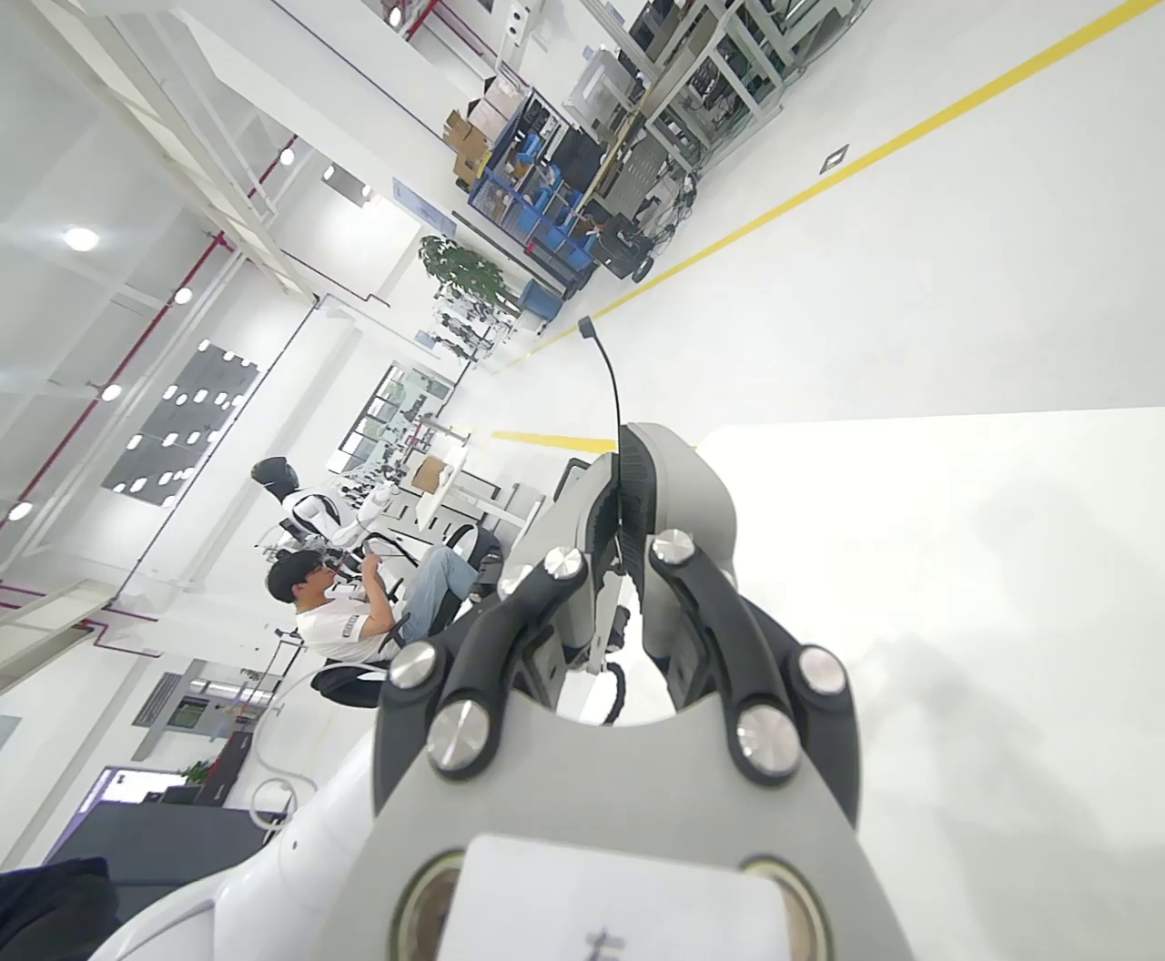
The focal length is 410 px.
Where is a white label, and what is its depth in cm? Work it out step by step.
Location: (528, 899)
Endpoints: (454, 898), (781, 898)
Size in pixels = 781 - 454 = 327 px
Real size ≈ 3.6 cm
Depth = focal length * real size / size in pixels = 410 * 3.6 / 327 = 4.5 cm
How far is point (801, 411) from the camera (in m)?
1.452
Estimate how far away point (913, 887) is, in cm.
24.2
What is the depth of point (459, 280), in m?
5.399
